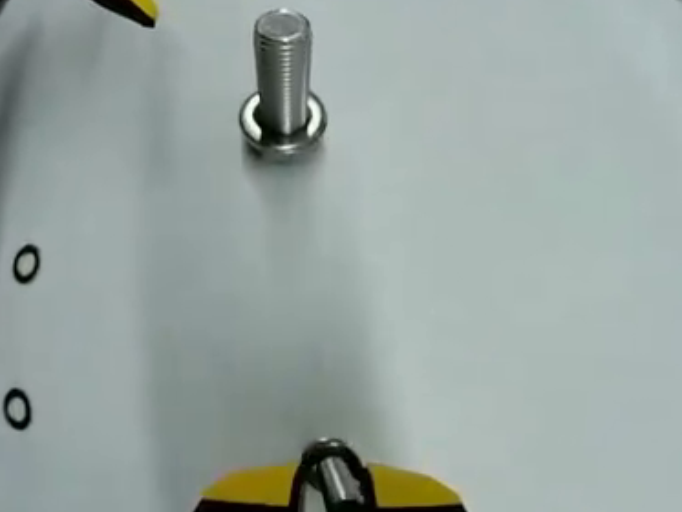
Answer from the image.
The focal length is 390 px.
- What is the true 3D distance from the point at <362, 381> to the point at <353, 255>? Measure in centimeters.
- 4.9 centimetres
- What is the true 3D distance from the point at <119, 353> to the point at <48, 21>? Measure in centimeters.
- 26.5 centimetres
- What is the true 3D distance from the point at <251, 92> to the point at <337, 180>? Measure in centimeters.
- 6.4 centimetres
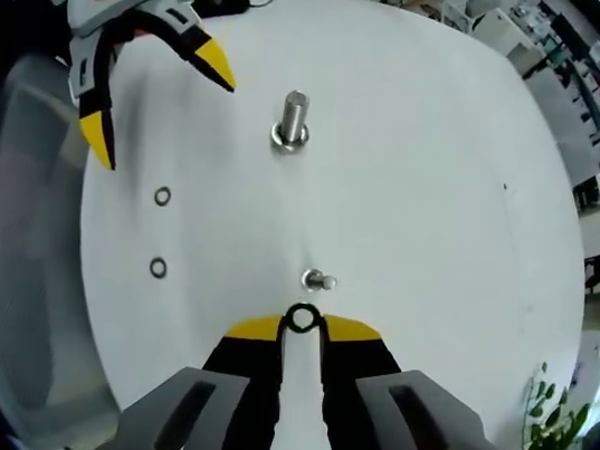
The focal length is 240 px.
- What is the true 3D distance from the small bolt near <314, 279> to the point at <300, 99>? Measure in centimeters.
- 14.3 centimetres
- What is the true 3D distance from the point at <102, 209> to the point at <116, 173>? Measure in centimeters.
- 4.2 centimetres
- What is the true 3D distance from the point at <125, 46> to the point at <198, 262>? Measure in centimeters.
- 39.0 centimetres
